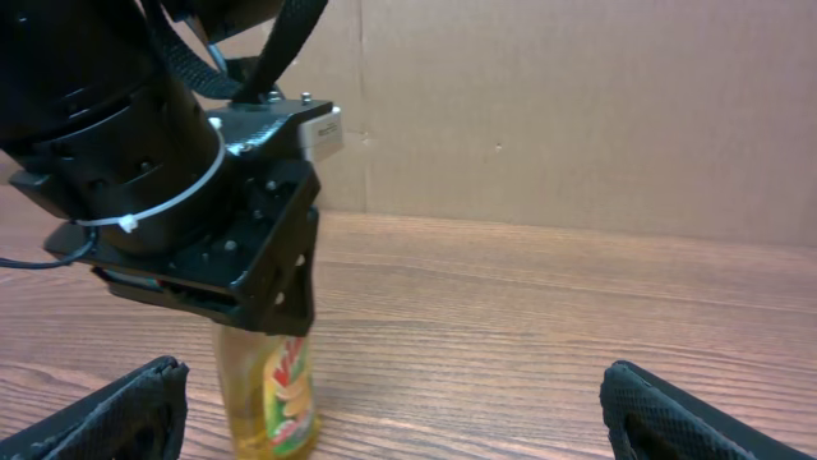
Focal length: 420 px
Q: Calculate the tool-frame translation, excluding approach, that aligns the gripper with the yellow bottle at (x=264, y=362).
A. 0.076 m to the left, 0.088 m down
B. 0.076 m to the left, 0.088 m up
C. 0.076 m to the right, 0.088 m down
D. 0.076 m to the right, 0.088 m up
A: A
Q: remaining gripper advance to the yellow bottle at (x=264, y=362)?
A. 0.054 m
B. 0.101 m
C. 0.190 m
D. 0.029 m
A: B
